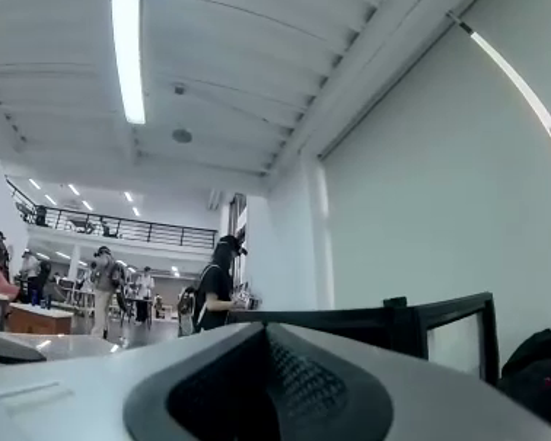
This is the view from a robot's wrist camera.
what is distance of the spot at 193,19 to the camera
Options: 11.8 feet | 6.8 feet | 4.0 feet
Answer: 4.0 feet
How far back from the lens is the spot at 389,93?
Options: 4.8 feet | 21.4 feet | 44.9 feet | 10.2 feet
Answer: 4.8 feet
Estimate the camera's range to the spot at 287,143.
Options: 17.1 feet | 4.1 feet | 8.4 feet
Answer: 8.4 feet
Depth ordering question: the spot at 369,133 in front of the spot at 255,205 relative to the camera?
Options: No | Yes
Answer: Yes
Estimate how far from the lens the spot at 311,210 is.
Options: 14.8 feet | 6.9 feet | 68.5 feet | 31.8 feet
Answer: 6.9 feet
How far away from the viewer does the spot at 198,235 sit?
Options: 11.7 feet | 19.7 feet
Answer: 19.7 feet
